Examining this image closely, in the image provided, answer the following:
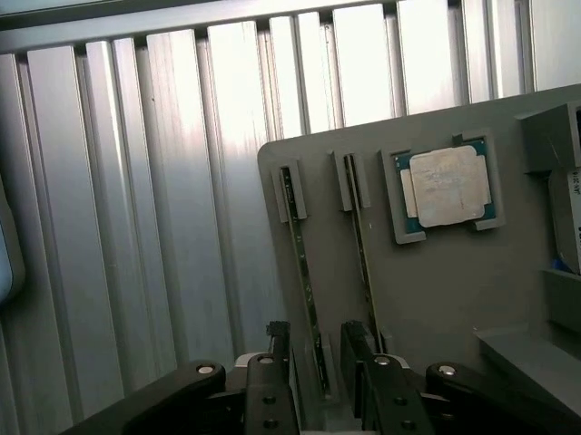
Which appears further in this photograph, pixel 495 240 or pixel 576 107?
pixel 495 240

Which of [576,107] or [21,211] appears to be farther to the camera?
[21,211]

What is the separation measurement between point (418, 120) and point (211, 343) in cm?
19.5

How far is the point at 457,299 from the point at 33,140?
11.67 inches

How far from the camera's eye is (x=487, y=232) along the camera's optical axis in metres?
0.219

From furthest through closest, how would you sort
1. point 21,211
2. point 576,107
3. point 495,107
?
point 21,211
point 495,107
point 576,107

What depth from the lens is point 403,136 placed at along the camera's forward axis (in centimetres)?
21.9

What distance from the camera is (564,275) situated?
0.664 ft

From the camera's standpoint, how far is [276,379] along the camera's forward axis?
0.091m

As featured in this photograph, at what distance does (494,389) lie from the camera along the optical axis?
8.8 cm

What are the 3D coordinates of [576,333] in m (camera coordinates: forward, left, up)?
(0.221, -0.180, -0.070)

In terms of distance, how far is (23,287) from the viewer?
241 mm

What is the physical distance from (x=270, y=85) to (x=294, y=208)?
3.35 inches

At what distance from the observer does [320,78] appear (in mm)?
227

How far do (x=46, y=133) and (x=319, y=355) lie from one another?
0.227 m

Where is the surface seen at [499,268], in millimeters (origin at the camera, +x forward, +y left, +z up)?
(220, -131, -29)

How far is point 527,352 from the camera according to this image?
19.7 centimetres
